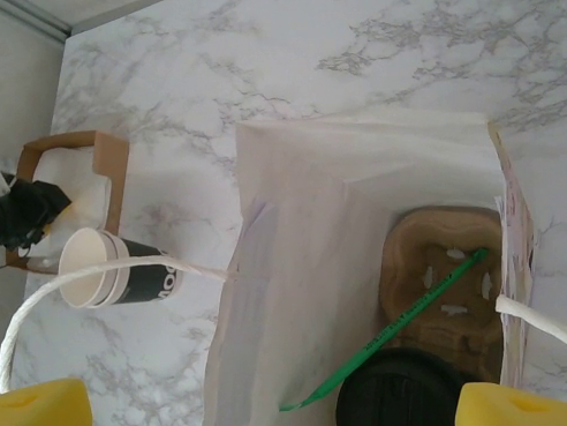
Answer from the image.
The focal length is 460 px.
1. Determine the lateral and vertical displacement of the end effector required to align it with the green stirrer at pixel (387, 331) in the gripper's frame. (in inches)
right: 3.1 inches, down: 4.8 inches
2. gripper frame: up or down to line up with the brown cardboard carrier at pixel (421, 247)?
down
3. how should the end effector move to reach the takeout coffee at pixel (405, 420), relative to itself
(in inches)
right: 3.1 inches, down: 5.8 inches, forward: 5.1 inches
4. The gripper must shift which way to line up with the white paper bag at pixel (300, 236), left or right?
right
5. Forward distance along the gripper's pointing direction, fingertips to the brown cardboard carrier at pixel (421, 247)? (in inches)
roughly 11.3 inches
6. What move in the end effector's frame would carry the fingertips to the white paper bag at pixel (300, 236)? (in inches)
right: 0.6 inches, down: 1.8 inches, forward: 7.0 inches
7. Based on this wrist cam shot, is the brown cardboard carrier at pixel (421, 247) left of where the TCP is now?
no
